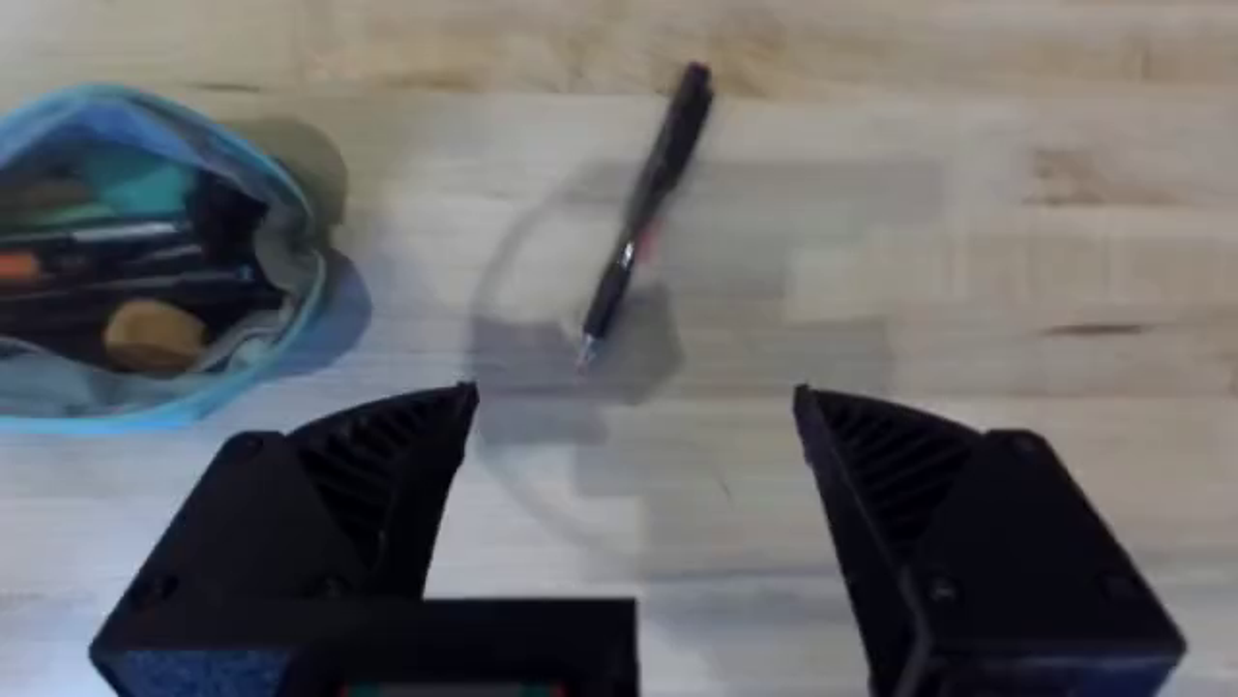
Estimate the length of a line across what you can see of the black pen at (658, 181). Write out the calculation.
Physical size ≈ 14.2 cm
Edges: (579, 367), (707, 67)
Size in the image = √((707 − 579)² + (367 − 67)²) = 326 px
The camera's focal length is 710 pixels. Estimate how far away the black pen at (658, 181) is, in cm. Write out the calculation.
Depth = focal length × physical size ÷ size in the image = 710 × 14.2 ÷ 326 = 30.9 cm
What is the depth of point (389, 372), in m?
0.319
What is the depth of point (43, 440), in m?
0.315
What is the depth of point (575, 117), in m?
0.311
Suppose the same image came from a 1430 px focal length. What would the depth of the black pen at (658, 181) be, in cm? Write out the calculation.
Depth = focal length × physical size ÷ size in the image = 1430 × 14.2 ÷ 326 = 62.3 cm
